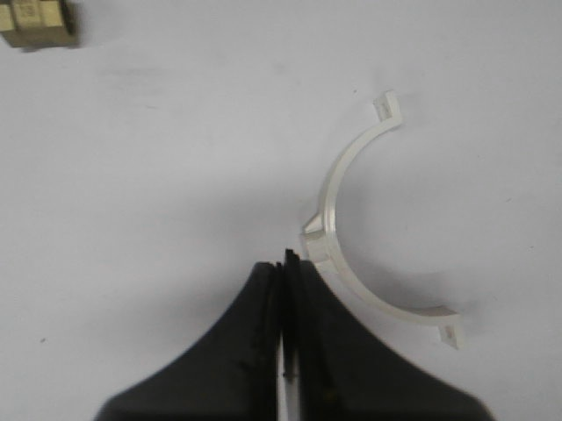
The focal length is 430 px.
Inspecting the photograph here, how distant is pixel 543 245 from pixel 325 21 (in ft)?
0.627

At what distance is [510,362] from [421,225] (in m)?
0.097

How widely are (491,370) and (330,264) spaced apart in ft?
0.387

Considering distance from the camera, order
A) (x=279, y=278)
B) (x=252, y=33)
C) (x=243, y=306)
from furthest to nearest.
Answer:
1. (x=252, y=33)
2. (x=279, y=278)
3. (x=243, y=306)

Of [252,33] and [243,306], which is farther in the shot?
[252,33]

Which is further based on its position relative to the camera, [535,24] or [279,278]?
[535,24]

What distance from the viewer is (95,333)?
24.0 centimetres

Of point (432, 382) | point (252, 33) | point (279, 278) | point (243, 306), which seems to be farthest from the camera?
point (252, 33)

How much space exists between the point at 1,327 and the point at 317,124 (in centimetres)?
20.9

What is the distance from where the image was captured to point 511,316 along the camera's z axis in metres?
0.260

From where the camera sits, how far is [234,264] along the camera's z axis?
9.81 inches

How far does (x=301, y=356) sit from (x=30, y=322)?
21.5 cm

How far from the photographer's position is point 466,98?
268 millimetres

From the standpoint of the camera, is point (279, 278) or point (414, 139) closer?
point (279, 278)

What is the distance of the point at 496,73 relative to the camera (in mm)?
271

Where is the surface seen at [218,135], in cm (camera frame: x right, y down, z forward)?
(-3.7, -3.3, 25.4)

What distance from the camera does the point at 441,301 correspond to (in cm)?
25.7

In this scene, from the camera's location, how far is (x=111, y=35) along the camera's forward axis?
0.252 meters

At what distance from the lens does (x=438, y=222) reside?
0.857 feet

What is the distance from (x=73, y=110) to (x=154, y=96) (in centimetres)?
4.6

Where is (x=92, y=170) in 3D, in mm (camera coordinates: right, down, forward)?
(-107, -12, 246)

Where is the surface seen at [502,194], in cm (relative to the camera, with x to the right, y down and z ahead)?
(13.6, 0.2, 26.6)

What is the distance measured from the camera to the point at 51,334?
0.238 metres
